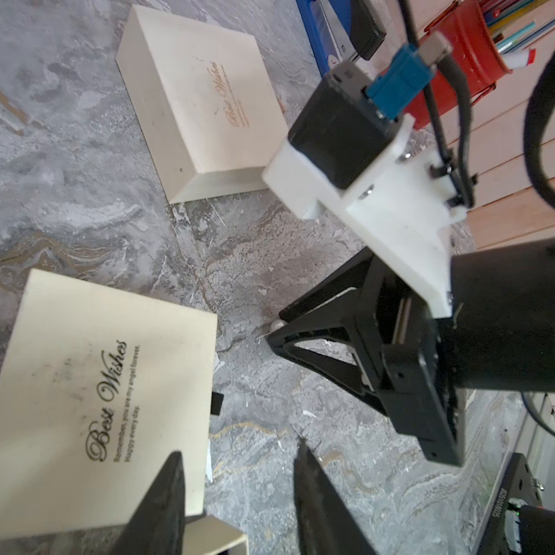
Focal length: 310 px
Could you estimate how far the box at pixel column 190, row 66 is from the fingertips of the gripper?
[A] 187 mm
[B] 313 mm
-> A
